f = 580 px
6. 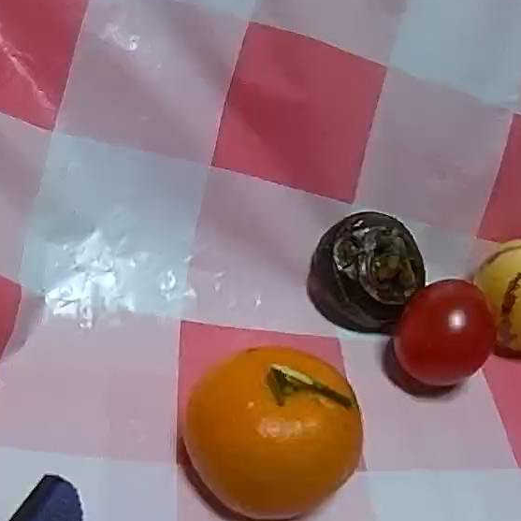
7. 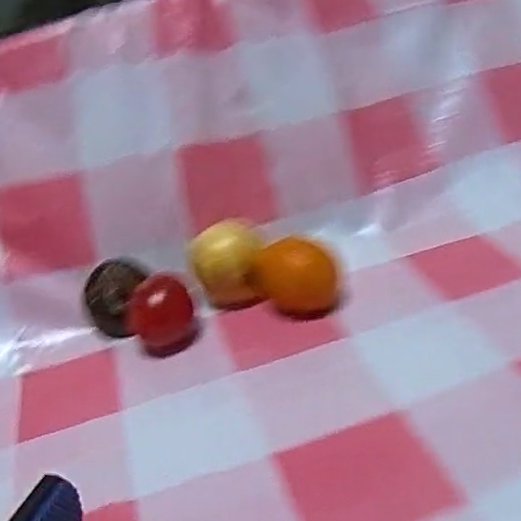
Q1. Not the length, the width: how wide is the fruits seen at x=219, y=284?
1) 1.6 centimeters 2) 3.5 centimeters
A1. 2)

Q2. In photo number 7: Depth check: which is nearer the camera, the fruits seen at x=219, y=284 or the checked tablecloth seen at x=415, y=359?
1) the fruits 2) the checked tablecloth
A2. 2)

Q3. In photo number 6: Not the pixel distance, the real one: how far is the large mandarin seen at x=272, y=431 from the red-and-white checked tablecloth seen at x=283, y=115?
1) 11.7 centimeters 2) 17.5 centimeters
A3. 1)

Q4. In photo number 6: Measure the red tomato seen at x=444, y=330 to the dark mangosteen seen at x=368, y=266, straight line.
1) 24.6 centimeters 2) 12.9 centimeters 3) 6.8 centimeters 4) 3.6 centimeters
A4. 4)

